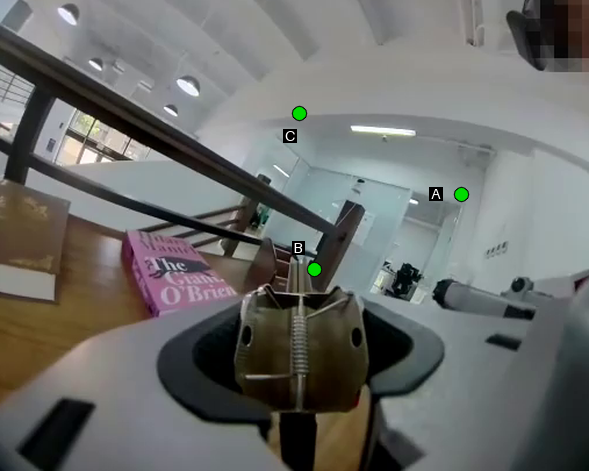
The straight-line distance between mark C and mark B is 212 cm.
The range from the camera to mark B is 136 cm.
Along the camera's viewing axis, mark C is 211 cm out.
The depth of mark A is 238 cm.
